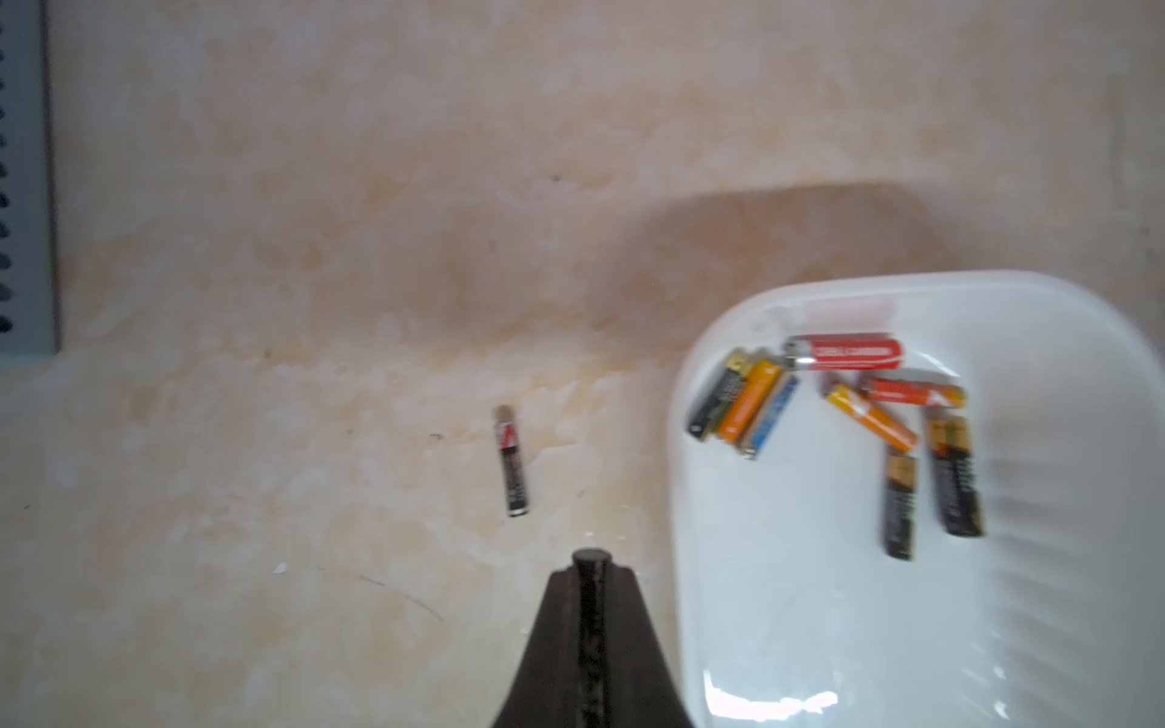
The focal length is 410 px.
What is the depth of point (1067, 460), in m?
0.16
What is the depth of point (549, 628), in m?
0.07
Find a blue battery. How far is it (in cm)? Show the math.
Location: (754, 438)
Edges: (744, 455), (793, 374)
Span in pixels = √((793 - 744)² + (455 - 374)²) = 95 px
Physical span ≈ 4.3 cm
Depth = focal length × physical span / span in pixels = 410 × 4.3 / 95 = 18.6 cm
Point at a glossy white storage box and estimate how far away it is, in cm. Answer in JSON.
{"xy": [1009, 630], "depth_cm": 18.4}
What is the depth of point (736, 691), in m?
0.19
